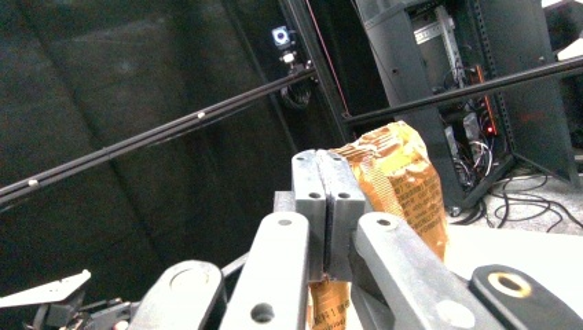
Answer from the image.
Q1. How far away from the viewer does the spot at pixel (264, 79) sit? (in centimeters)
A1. 137.2 centimeters

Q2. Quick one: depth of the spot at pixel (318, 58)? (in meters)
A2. 1.392 meters

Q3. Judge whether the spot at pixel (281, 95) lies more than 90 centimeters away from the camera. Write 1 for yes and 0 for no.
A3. 1

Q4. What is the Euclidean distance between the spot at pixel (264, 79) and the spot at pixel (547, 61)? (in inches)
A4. 45.5 inches

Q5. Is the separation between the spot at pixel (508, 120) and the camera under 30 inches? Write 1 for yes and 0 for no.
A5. 0

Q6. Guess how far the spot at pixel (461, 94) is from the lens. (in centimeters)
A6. 102.6 centimeters

